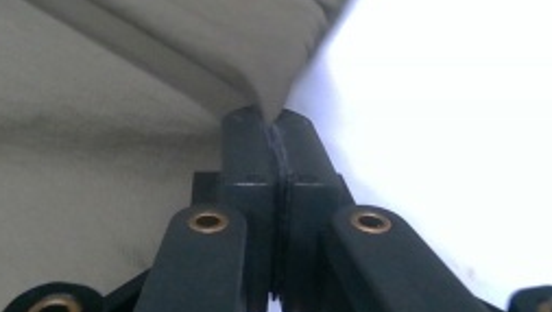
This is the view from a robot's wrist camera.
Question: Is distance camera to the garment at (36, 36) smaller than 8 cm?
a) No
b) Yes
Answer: a)

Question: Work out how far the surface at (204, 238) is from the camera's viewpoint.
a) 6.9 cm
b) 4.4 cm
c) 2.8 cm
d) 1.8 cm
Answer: a)

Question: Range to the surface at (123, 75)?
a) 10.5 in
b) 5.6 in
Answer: b)

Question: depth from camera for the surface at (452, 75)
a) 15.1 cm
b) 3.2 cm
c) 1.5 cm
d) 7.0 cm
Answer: a)

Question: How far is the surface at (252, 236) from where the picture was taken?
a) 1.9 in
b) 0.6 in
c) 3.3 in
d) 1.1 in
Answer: c)

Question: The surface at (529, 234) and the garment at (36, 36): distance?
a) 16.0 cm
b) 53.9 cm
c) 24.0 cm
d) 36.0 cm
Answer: a)

